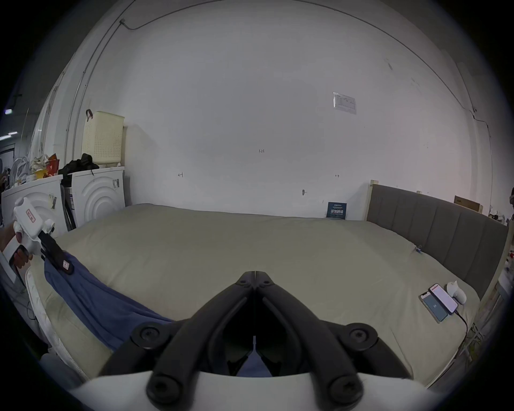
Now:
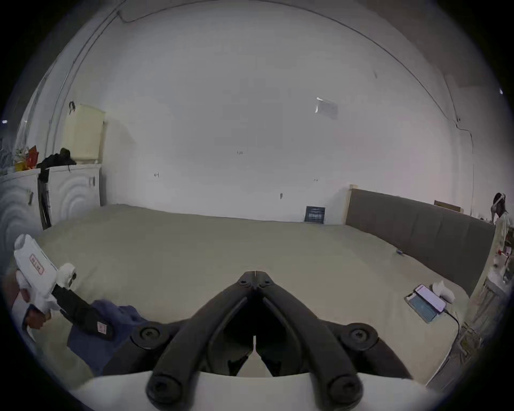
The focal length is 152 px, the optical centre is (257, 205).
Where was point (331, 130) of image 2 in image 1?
[350, 126]
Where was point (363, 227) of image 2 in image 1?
[383, 224]
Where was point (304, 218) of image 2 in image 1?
[326, 214]
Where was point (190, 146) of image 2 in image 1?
[211, 146]
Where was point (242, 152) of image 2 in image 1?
[264, 150]
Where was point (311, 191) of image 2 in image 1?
[332, 187]
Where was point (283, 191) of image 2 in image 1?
[304, 188]
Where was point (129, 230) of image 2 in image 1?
[156, 229]
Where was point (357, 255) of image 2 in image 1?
[376, 252]
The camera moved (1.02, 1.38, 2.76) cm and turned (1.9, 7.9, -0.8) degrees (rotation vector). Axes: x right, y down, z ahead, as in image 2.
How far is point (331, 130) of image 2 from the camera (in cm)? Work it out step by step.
In image 1: (350, 126)
Lens distortion: too large to triangulate
Depth ≈ 107.2 cm
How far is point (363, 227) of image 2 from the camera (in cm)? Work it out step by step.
In image 1: (383, 224)
Lens distortion: too large to triangulate
Depth ≈ 89.4 cm
